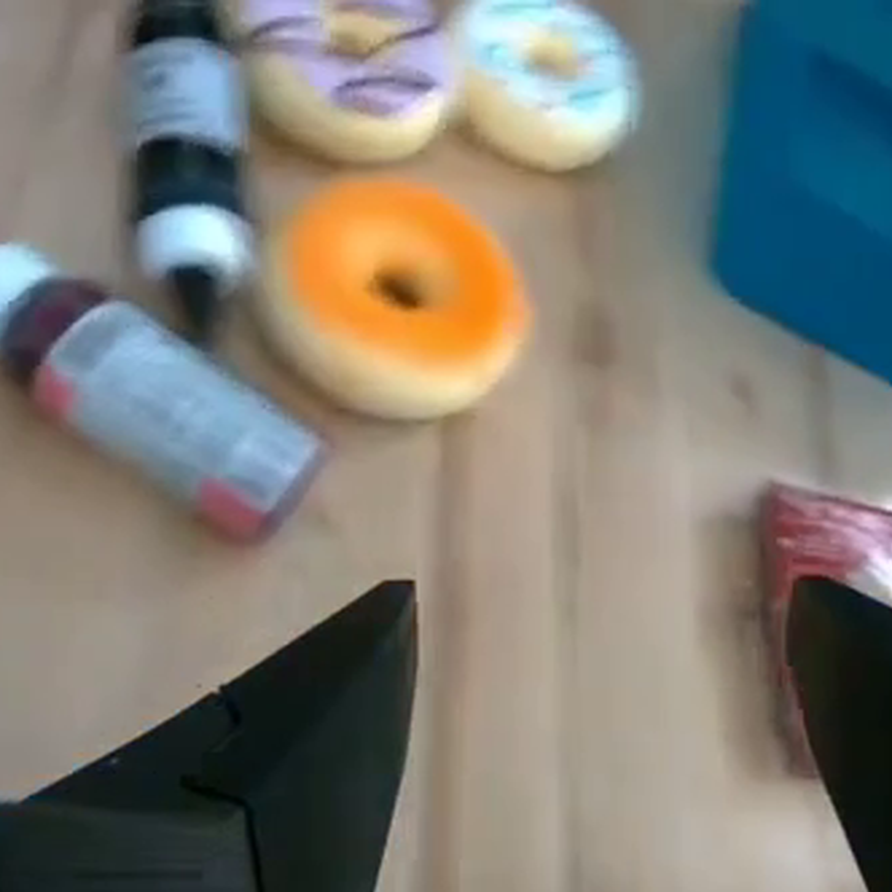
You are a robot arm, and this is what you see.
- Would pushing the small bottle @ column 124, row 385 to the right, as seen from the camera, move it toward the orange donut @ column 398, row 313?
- Yes
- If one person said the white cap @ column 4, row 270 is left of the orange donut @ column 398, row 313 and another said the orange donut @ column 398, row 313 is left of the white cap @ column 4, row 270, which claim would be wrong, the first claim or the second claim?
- The second claim
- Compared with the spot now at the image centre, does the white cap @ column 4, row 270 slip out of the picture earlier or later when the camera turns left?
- Later
